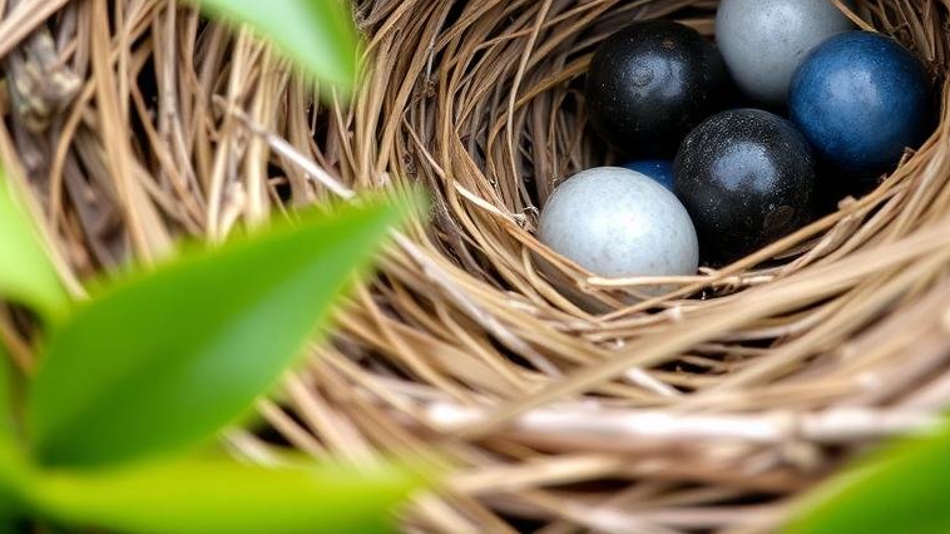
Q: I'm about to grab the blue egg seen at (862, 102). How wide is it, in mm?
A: 18
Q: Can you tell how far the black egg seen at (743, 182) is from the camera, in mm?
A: 257
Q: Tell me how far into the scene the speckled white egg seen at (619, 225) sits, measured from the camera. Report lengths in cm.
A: 25.1
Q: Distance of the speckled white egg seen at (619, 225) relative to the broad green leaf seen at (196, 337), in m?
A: 0.089
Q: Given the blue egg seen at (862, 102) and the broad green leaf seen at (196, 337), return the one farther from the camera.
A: blue egg
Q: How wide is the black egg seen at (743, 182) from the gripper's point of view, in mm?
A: 18
